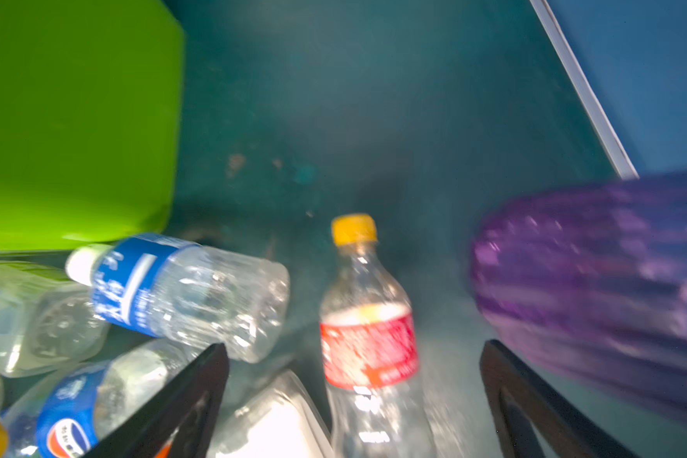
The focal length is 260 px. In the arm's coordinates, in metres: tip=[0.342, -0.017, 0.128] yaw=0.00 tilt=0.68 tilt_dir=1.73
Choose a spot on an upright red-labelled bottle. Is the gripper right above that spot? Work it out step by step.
Upright red-labelled bottle: at (368, 342)
Spot straight below the gripper: (356, 327)
Error right in the image ≈ 0.006 m
Error up in the image ≈ -0.007 m
Image right, in the arm's axes = (cos(yaw), sin(yaw)) = (cos(0.00), sin(0.00)) = (1.000, 0.000)
Image up, in the arm's axes = (-sin(yaw), cos(yaw)) = (0.000, 1.000)
Move = error right · image right + error up · image up = 0.006 · (1.000, 0.000) + (-0.007) · (0.000, 1.000) = (0.006, -0.007) m
Goal = tip + move = (0.342, -0.017) + (0.006, -0.007) = (0.348, -0.024) m
Length of the move = √(0.006² + (-0.007)²) = 0.009 m
Lined up (within 0.02 m)? 0.009 < 0.02, so yes
